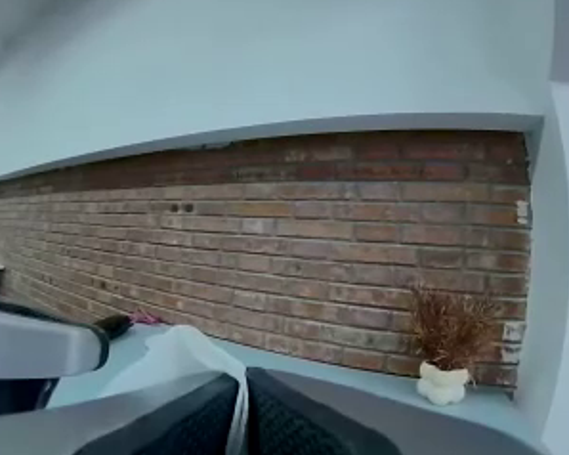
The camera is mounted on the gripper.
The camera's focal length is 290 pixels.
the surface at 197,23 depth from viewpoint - 961 mm
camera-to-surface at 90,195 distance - 1246 mm
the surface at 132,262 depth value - 1086 mm
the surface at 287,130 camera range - 838 mm
